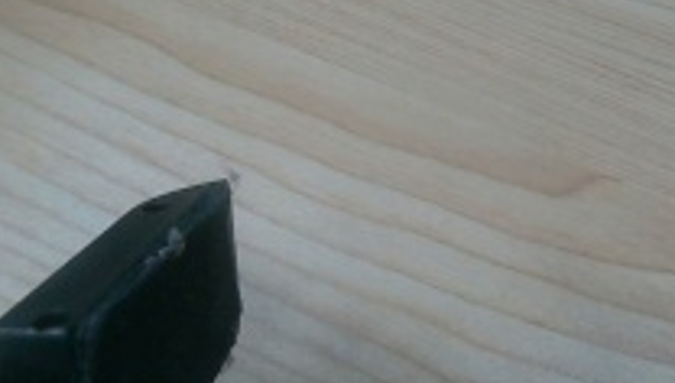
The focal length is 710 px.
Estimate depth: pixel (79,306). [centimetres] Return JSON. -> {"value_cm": 6.9}
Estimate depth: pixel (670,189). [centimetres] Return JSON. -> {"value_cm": 16.3}
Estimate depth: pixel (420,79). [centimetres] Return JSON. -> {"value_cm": 17.8}
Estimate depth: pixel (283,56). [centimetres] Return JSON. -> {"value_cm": 17.8}
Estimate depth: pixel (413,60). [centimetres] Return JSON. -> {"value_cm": 18.2}
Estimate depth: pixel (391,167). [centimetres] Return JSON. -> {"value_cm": 15.9}
